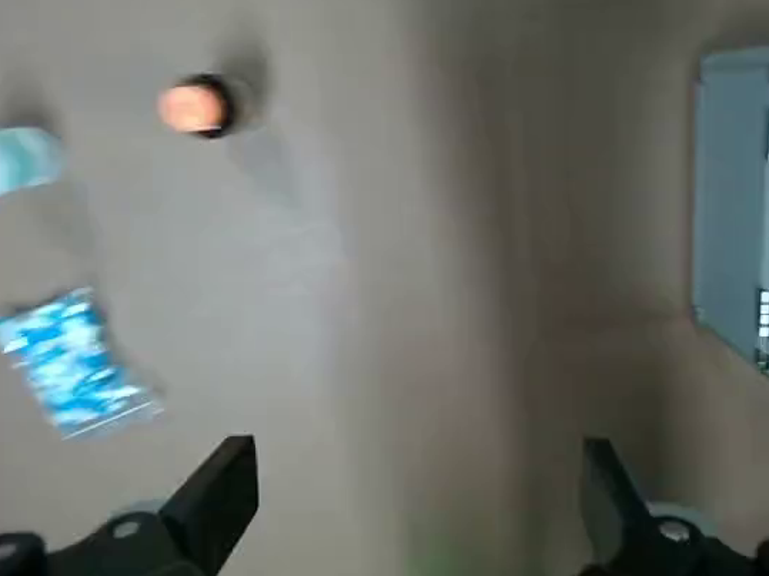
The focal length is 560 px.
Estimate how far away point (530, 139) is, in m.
0.478
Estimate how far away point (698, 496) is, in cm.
60.8
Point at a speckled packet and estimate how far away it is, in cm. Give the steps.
Pixel: (57, 341)
Opposite edges: (38, 305), (111, 427)
Apparent size = √((111 − 38)² + (427 − 305)²) = 142 px
Actual size ≈ 13.2 cm
Distance from the camera = focal length × actual size ÷ apparent size = 560 × 13.2 ÷ 142 = 52.1 cm
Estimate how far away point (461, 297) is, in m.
0.516
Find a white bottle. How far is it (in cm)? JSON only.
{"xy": [26, 151], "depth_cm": 41.6}
